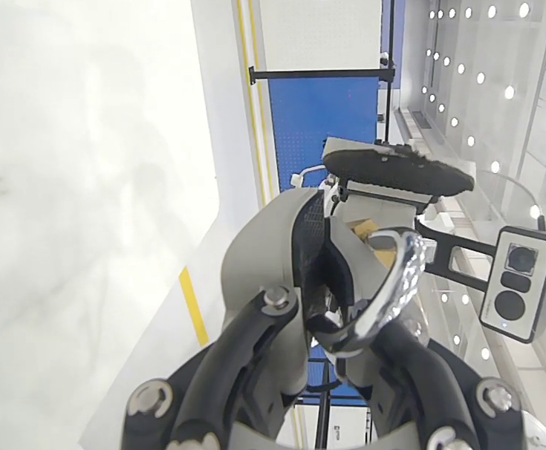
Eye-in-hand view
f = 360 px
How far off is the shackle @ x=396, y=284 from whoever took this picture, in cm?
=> 9
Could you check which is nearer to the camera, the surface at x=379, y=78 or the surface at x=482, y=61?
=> surface at x=379, y=78
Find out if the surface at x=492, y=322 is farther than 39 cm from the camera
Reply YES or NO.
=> NO
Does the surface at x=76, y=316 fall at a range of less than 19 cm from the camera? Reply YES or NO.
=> NO
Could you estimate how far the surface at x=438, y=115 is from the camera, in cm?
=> 759
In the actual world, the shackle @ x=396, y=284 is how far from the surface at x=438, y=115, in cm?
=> 875
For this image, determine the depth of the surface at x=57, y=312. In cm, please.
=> 31
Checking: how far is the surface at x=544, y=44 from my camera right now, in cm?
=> 504
